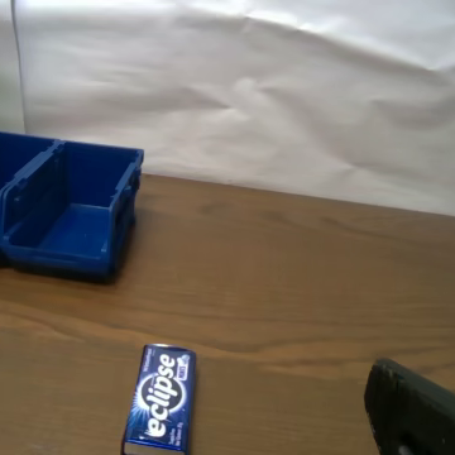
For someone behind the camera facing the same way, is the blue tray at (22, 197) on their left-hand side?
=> Yes
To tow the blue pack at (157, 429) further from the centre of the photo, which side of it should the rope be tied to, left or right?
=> Left
